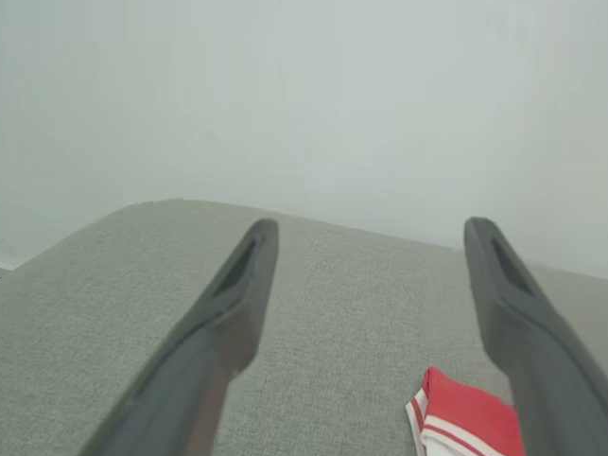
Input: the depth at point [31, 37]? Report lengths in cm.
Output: 72cm
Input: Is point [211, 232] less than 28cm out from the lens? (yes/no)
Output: no
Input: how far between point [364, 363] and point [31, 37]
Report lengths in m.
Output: 0.70m
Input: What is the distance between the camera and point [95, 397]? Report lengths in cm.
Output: 30cm
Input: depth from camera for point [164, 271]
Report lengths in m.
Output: 0.43m
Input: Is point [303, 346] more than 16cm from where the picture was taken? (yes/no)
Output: yes
